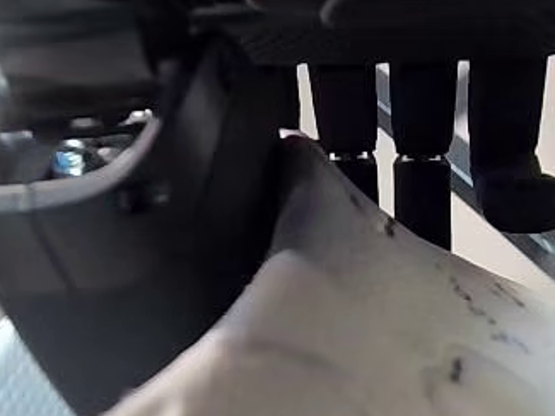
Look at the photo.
From where the picture was taken, the spot at [456, 280] is about 9.1 cm away.
The range from the camera to the spot at [89, 133] is 5.5 cm.
A straight line from the spot at [431, 364] to the spot at [456, 280] would be 2.1 cm long.
From the lens, the spot at [236, 92] is about 6.4 cm away.
The camera sees the spot at [120, 241] at a depth of 5.2 cm.
Along the camera's viewing axis, the spot at [204, 261] is 5.8 cm out.
